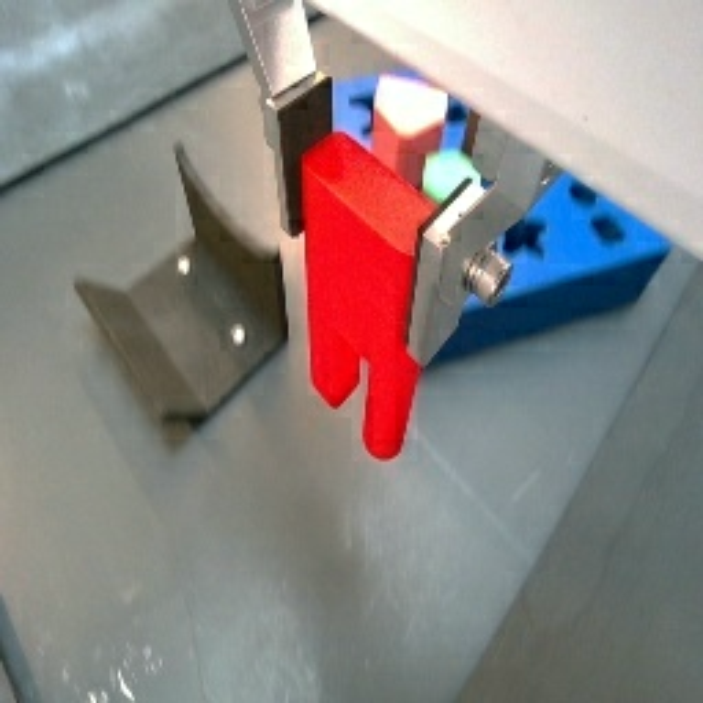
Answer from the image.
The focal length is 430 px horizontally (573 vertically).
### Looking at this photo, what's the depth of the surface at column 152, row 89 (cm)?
46.9 cm from the camera.

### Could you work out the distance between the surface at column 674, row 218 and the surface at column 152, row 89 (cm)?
Approximately 52.4 cm.

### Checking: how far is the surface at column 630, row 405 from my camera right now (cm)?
Approximately 30.7 cm.

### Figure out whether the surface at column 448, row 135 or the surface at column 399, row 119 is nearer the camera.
The surface at column 399, row 119 is closer.

